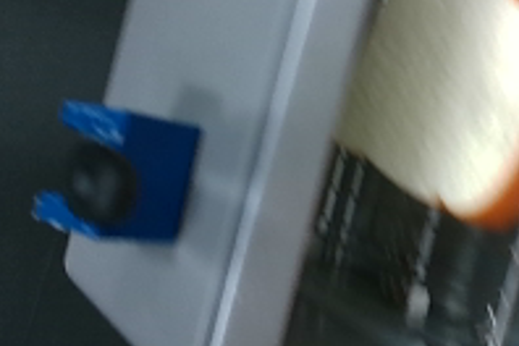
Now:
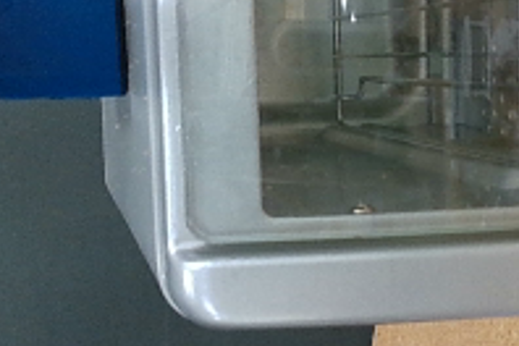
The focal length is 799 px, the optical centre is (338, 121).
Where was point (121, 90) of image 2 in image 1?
[171, 235]
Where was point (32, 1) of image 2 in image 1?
[138, 171]
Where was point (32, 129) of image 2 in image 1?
out of view
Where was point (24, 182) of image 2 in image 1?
out of view
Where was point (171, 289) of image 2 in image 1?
out of view
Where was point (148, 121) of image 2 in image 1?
[207, 281]
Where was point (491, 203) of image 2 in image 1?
out of view
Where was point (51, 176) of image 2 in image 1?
out of view
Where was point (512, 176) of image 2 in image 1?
out of view
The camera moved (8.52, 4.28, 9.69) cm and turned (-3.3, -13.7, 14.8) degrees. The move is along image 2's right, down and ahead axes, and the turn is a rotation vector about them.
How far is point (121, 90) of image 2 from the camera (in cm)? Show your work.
Match in image 1: (171, 235)
Lens distortion: small
Without the rotation = (171, 235) rotated by (3.3, 13.7, -14.8) degrees = (391, 201)
Disparity in x = 391 - 121 = 270 px
Pixels from centre = 391 - 338 = 53 px
Depth = (focal length · move right - pixels from centre · move ahead) / disparity = (799 · 8.52 - 53 · 9.69) / 270 = (6807.48 - 513.57) / 270 = 6293.91 / 270 = 23.3 cm
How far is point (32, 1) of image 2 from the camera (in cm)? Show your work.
Match in image 1: (138, 171)
Lens distortion: small
Without the rotation = (138, 171) rotated by (3.3, 13.7, -14.8) degrees = (344, 148)
Disparity in x = 344 - 32 = 312 px
Pixels from centre = 344 - 338 = 6 px
Depth = (focal length · move right - pixels from centre · move ahead) / disparity = (799 · 8.52 - 6 · 9.69) / 312 = (6807.48 - 58.14) / 312 = 6749.34 / 312 = 21.6 cm
